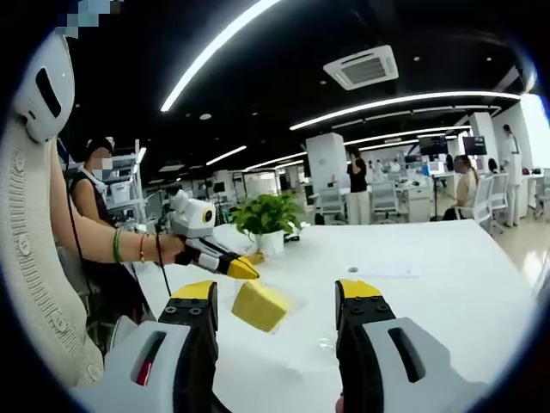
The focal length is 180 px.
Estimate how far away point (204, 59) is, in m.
1.409
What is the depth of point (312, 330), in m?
0.362
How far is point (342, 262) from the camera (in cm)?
69.2
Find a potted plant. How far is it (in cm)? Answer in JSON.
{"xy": [266, 217], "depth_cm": 81.9}
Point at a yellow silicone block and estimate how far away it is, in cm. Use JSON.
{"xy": [266, 314], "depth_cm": 24.7}
